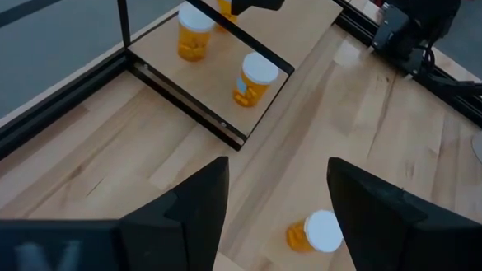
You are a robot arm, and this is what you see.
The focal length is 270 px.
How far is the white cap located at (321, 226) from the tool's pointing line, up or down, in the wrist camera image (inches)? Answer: down by 6.0 inches
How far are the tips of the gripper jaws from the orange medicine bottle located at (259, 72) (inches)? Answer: approximately 8.7 inches
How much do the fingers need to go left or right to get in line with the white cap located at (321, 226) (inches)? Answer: right by 2.4 inches
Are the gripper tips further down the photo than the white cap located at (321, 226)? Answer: no
